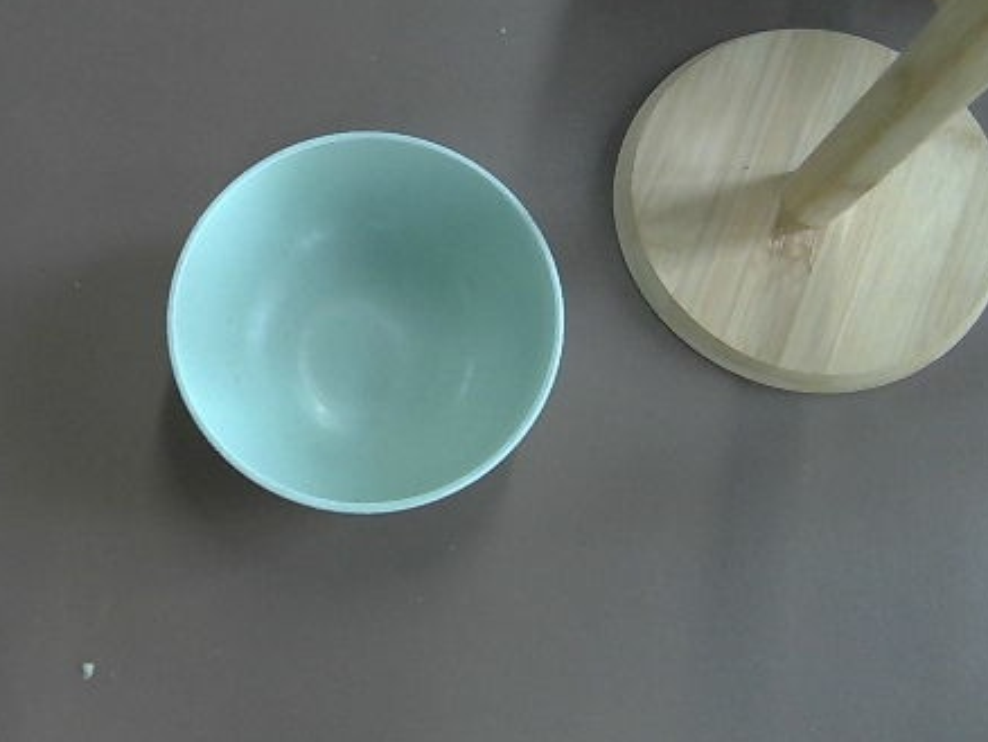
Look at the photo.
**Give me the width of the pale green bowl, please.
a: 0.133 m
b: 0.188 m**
a

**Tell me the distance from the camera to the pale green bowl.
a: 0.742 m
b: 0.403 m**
b

